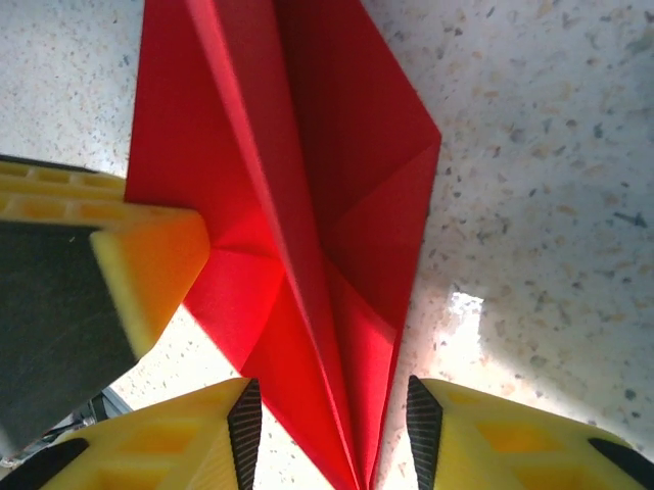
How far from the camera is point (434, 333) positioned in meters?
0.11

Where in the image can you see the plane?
[307, 205]

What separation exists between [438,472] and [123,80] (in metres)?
0.20

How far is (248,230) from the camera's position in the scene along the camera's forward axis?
126mm

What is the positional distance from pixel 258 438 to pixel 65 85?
0.23 metres

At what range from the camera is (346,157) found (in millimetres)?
103

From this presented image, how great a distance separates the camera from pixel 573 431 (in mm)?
63

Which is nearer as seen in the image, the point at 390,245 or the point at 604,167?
the point at 604,167

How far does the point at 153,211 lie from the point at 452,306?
0.273 feet

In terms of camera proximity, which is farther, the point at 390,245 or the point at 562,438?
the point at 390,245

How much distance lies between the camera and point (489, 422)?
2.69 inches

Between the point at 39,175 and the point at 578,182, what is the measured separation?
135 mm

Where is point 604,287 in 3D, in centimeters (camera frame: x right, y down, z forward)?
(5.6, 0.8, 8.1)

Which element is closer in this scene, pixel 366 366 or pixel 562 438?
pixel 562 438

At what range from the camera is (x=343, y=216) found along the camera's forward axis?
10.9 cm

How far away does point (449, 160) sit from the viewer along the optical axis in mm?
95

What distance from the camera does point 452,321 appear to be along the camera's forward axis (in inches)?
4.19

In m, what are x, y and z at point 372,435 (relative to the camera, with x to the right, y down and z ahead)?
(0.014, 0.061, 0.130)
